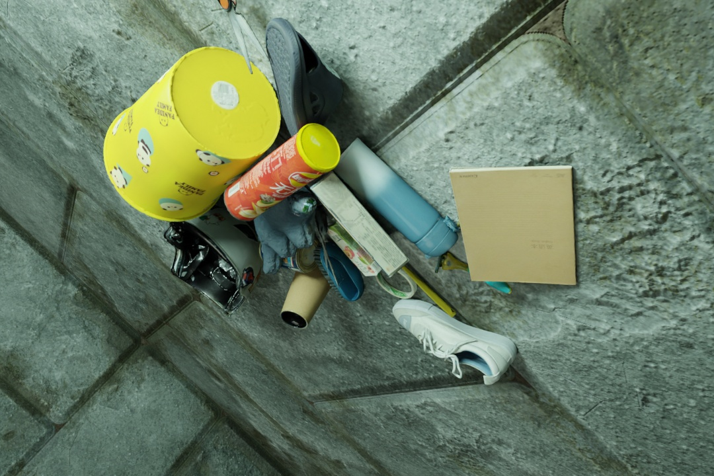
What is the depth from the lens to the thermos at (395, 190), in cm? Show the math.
Opposite edges: (342, 153), (450, 248)
Physical size across the line of sight ≈ 22.0 cm
Size in pixels = √((450 - 342)² + (248 - 153)²) = 144 px
Focal length ≈ 610 px
Distance from the camera = focal length × physical size / size in pixels = 610 × 22.0 / 144 = 93.2 cm
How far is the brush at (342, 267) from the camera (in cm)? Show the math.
Opposite edges: (319, 243), (360, 296)
Physical size across the line of sight ≈ 13.2 cm
Size in pixels = √((360 - 319)² + (296 - 243)²) = 67 px
Distance from the camera = focal length × physical size / size in pixels = 610 × 13.2 / 67 = 120.2 cm
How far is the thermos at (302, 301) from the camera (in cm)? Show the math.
Opposite edges: (319, 268), (286, 323)
Physical size across the line of sight ≈ 13.3 cm
Size in pixels = √((319 - 286)² + (323 - 268)²) = 64 px
Distance from the camera = focal length × physical size / size in pixels = 610 × 13.3 / 64 = 126.8 cm
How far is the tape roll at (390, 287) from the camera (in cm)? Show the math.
Opposite edges: (378, 283), (415, 283)
Physical size across the line of sight ≈ 7.1 cm
Size in pixels = 415 - 378 = 37 px
Distance from the camera = focal length × physical size / size in pixels = 610 × 7.1 / 37 = 117.1 cm
